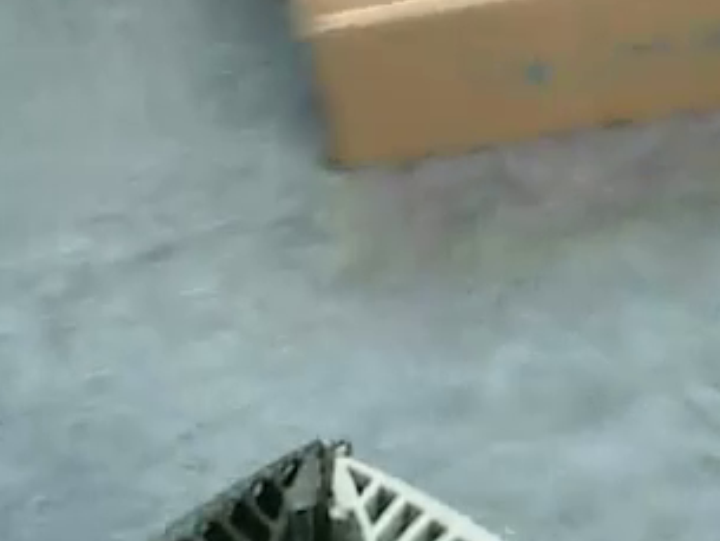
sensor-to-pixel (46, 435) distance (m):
0.24
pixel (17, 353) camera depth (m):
0.25
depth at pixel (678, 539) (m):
0.21
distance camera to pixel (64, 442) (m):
0.24
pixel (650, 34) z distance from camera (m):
0.22
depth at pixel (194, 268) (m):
0.25
